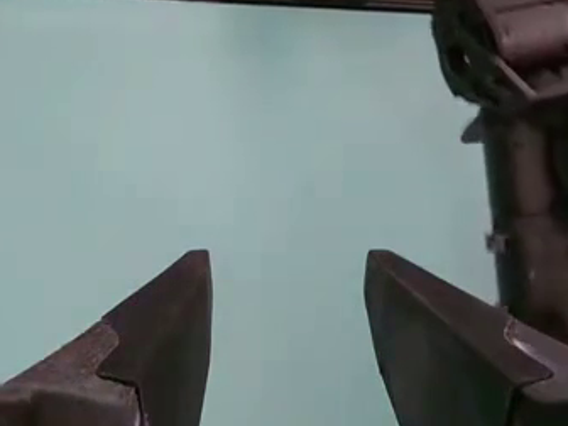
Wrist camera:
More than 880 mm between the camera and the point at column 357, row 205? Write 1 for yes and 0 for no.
0
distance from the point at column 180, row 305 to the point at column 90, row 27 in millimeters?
751
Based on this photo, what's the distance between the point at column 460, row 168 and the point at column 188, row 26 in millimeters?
416
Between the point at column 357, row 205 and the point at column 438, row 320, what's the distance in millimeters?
481
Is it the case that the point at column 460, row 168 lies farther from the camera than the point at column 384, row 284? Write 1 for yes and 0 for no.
1
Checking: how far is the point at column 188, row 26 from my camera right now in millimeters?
753
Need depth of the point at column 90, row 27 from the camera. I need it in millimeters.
731
